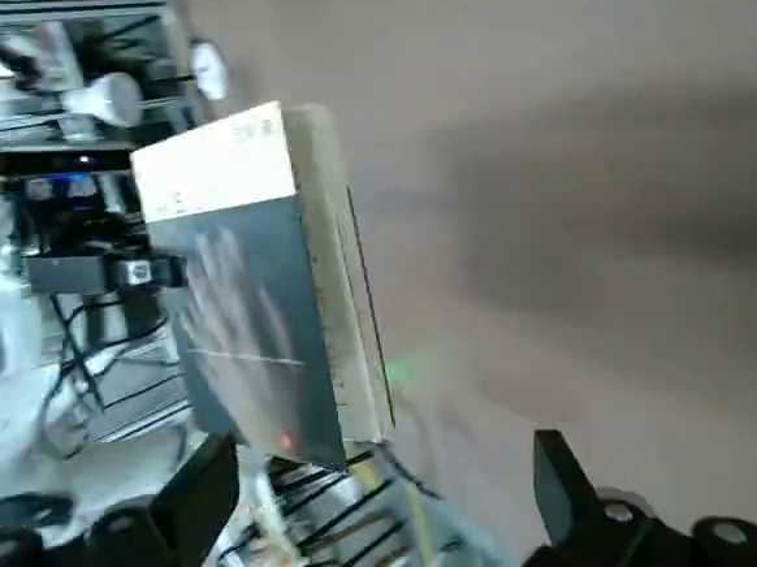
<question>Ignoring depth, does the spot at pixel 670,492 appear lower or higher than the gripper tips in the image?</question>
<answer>lower</answer>
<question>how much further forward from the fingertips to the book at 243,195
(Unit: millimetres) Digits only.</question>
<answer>169</answer>
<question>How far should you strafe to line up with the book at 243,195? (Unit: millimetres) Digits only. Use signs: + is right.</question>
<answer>-101</answer>
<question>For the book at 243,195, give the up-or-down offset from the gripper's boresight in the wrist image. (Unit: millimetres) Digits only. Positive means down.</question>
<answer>-74</answer>
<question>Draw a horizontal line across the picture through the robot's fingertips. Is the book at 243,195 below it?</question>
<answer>no</answer>
